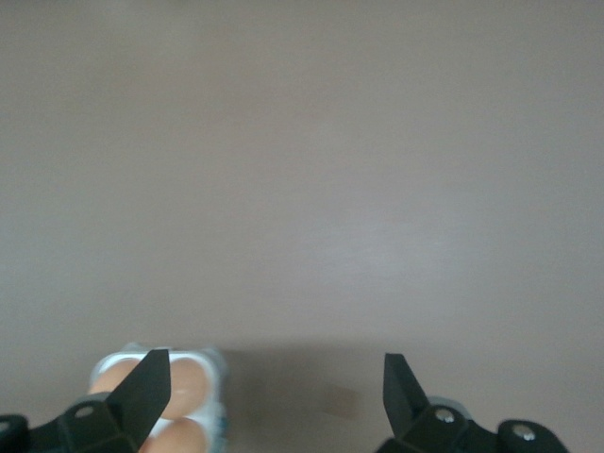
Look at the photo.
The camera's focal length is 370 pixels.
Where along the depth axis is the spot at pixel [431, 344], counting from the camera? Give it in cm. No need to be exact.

31cm or so.

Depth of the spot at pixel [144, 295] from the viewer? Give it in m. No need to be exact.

Around 0.34m.

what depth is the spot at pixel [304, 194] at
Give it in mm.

Around 344mm.

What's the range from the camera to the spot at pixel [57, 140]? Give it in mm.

Roughly 379mm from the viewpoint.

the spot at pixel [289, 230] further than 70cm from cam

no

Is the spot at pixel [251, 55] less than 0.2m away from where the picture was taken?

no

